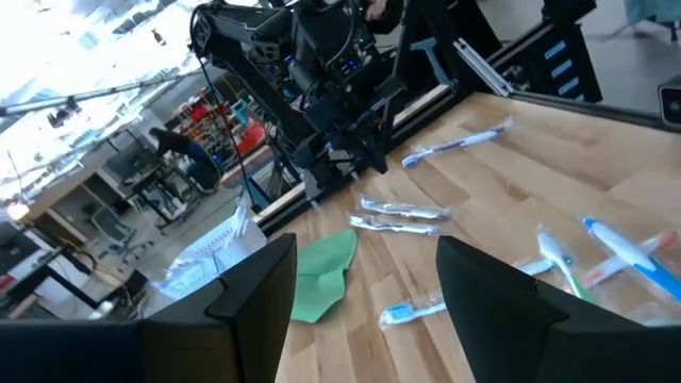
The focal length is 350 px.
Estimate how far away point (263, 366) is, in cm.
6.7
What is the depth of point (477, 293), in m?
0.081
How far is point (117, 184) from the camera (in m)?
4.776
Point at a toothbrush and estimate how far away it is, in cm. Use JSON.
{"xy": [551, 250], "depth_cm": 30.2}
